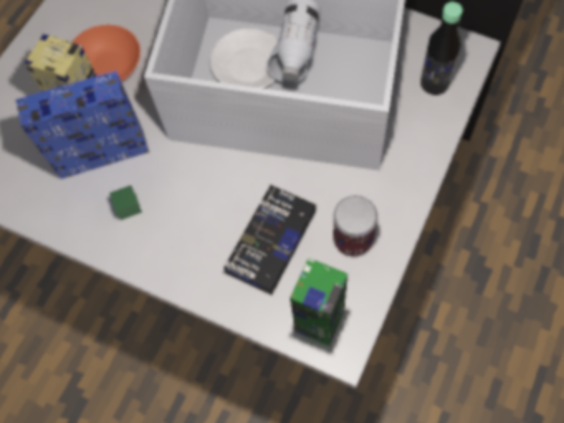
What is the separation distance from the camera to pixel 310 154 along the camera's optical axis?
136.1cm

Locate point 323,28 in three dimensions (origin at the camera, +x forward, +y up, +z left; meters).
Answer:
(1.479, 0.370, -0.083)

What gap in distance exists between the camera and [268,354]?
1.889m

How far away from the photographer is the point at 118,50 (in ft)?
4.908

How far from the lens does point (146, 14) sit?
153.4 centimetres

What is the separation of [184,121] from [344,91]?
322 mm

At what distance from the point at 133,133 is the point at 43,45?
8.15 inches

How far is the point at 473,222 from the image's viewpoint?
1.994m

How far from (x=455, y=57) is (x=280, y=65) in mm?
337

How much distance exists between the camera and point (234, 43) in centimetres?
147.8

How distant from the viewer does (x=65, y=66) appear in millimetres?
1255

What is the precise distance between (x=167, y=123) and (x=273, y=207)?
0.813ft

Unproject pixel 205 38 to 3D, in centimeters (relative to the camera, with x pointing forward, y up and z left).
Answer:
(150.0, 35.1, 15.4)

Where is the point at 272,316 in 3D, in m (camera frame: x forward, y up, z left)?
(1.276, -0.177, 0.016)

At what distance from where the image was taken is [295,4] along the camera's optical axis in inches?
51.71

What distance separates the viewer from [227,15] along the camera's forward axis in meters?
1.502
